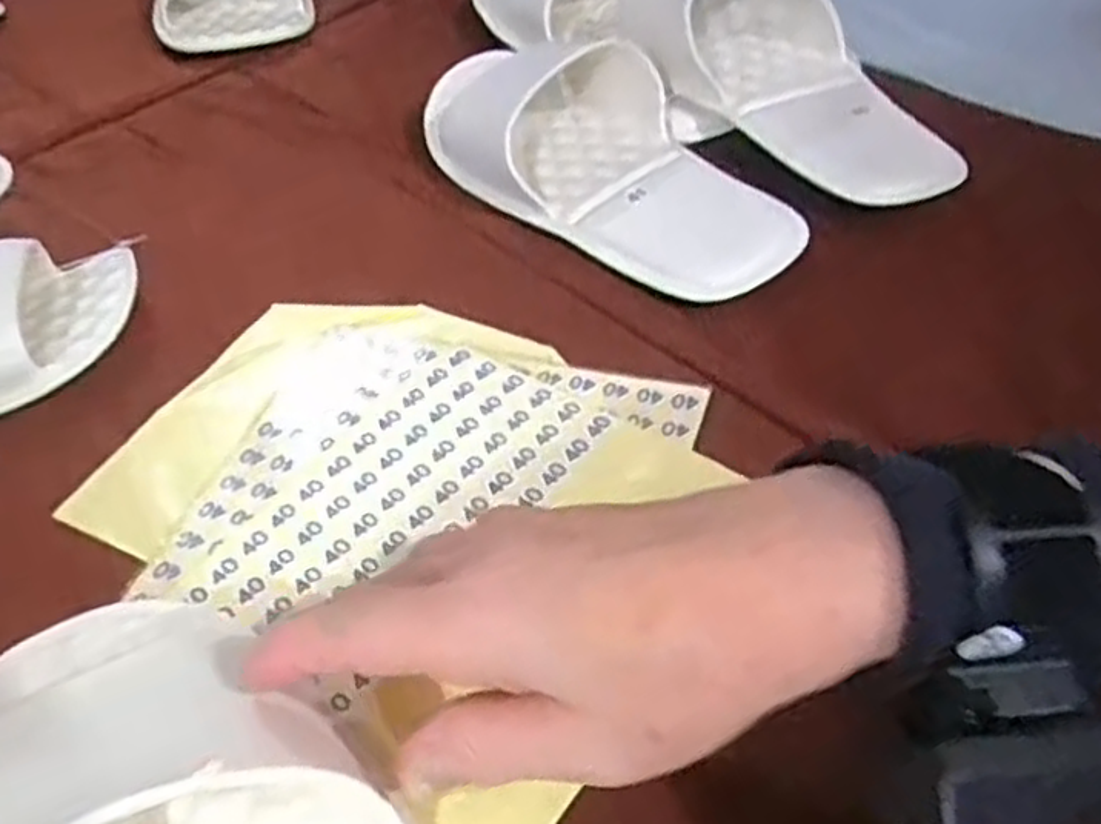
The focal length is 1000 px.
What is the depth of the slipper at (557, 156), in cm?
49.2
